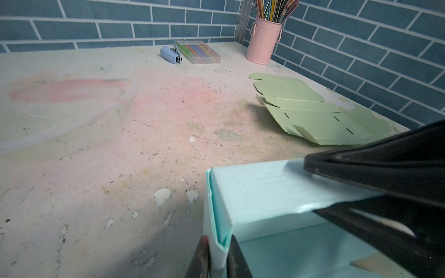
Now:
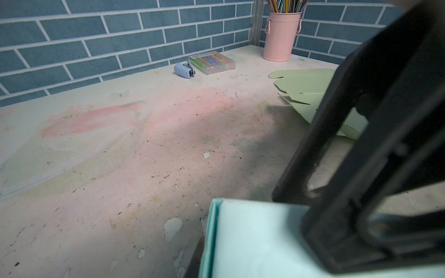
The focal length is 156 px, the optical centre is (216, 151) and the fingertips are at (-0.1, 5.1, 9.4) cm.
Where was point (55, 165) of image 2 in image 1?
[33, 131]
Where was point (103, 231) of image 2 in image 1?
[96, 196]
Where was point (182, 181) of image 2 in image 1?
[170, 160]
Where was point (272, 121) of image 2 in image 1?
[249, 117]
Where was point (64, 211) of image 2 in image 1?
[52, 177]
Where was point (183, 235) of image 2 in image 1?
[171, 202]
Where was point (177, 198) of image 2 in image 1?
[166, 173]
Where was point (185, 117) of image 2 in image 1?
[172, 102]
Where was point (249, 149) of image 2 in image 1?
[228, 138]
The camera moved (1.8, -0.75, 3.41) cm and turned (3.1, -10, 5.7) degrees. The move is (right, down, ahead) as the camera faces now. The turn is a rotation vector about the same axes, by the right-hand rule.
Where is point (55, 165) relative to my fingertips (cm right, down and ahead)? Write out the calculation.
In image 1: (33, 131)
Lens distortion: small
Without the rotation = (33, 131) rotated by (-3.1, 10, -5.7) degrees = (87, 156)
Shift in x = 87 - 55 = 32 px
Pixels from centre = 87 - 216 = -129 px
Depth = (focal length * move right - pixels from centre * move ahead) / shift = (156 * 1.8 - (-129) * 3.41) / 32 = (280.8 - (-439.89)) / 32 = 720.69 / 32 = 22.5 cm
Right of the camera ~ -23.3 cm
Down from the camera ~ 1.7 cm
Offset = (right, down, depth) - fingertips = (-23.3, 1.7, 22.5) - (-0.1, 5.1, 9.4) = (-23.2, -3.4, 13.1) cm
If I closed now, would that point be between the fingertips? no
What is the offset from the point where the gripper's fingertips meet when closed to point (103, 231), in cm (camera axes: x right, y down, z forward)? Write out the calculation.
In image 1: (96, 196)
Lens distortion: small
Without the rotation = (96, 196) rotated by (-3.1, 10, -5.7) degrees = (138, 210)
Shift in x = 138 - 103 = 35 px
Pixels from centre = 138 - 216 = -78 px
Depth = (focal length * move right - pixels from centre * move ahead) / shift = (156 * 1.8 - (-78) * 3.41) / 35 = (280.8 - (-265.98)) / 35 = 546.78 / 35 = 15.6 cm
Right of the camera ~ -11.3 cm
Down from the camera ~ 7.4 cm
Offset = (right, down, depth) - fingertips = (-11.3, 7.4, 15.6) - (-0.1, 5.1, 9.4) = (-11.2, 2.3, 6.2) cm
If I closed now, would that point be between the fingertips? no
